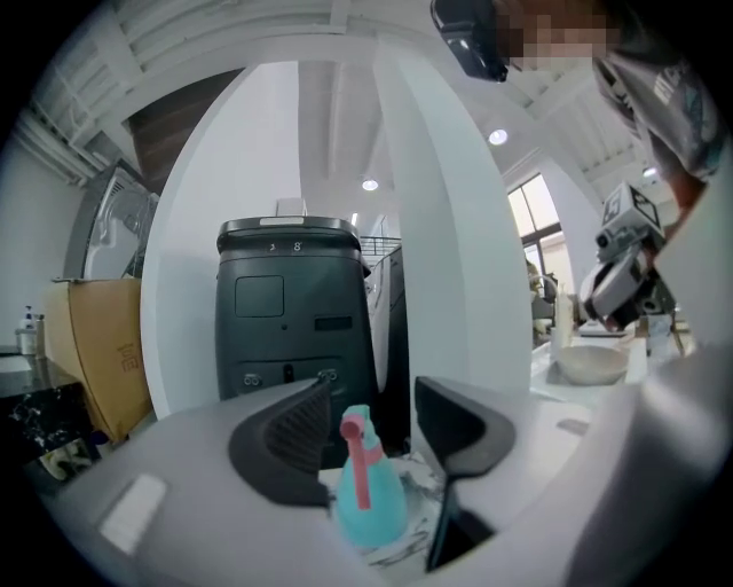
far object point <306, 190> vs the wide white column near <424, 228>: point <306, 190>
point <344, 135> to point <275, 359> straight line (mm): 6167
